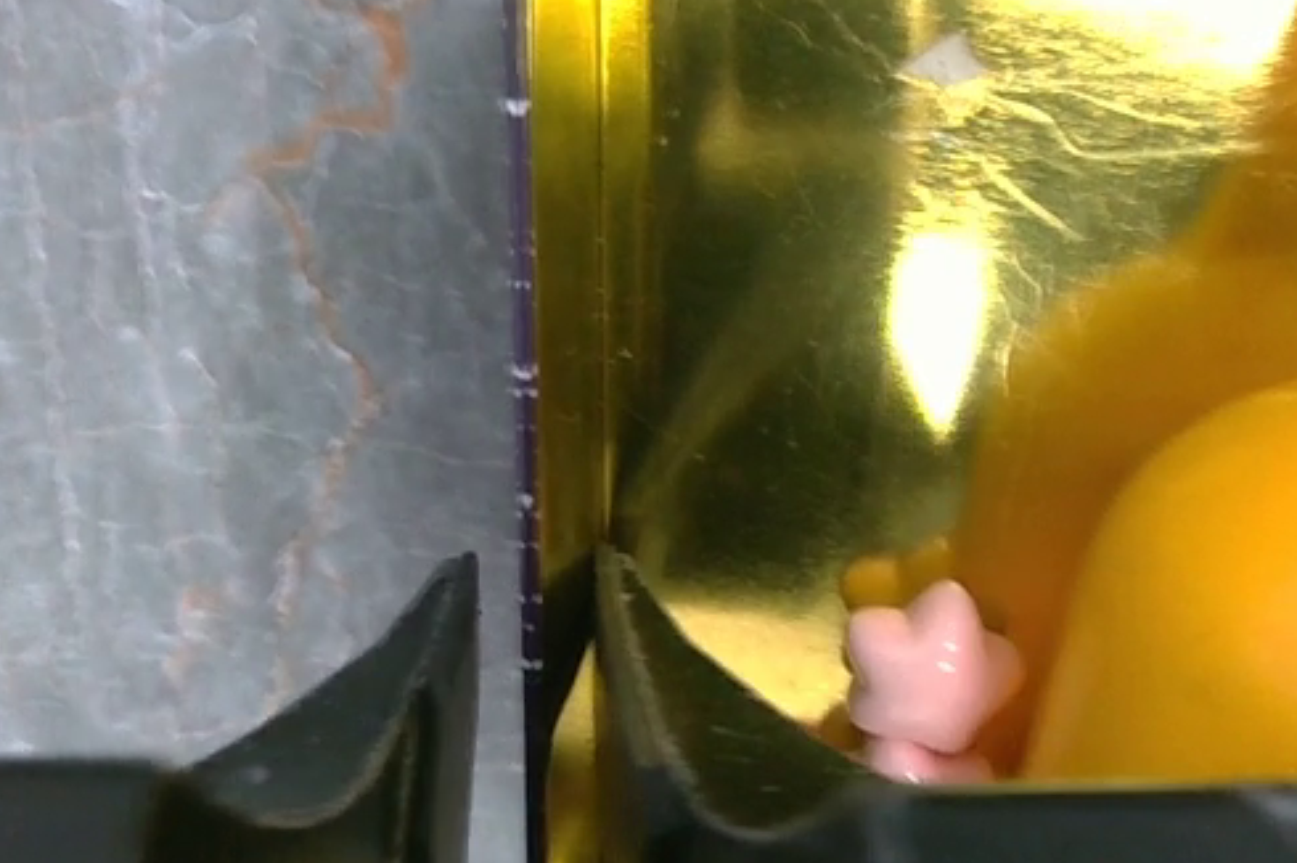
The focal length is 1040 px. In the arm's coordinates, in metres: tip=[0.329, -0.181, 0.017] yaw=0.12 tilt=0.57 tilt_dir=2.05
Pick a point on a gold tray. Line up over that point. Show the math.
Gold tray: pixel (869, 75)
Where the gripper would land: (550, 549)
Error right in the picture ≈ 0.040 m
Error up in the picture ≈ 0.068 m
Picture right, in the arm's axes = (cos(yaw), sin(yaw)) = (cos(0.12), sin(0.12)) = (0.993, 0.120)
Picture up, in the arm's axes = (-sin(yaw), cos(yaw)) = (-0.120, 0.993)
Move = error right × picture right + error up × picture up = 0.040 × (0.993, 0.120) + 0.068 × (-0.120, 0.993) = (0.032, 0.072) m
Goal = tip + move = (0.329, -0.181) + (0.032, 0.072) = (0.361, -0.109) m
Distance to move = √(0.032² + 0.072²) = 0.079 m
Lined up before moving (within 0.02 m)? 0.079 ≥ 0.02, so no
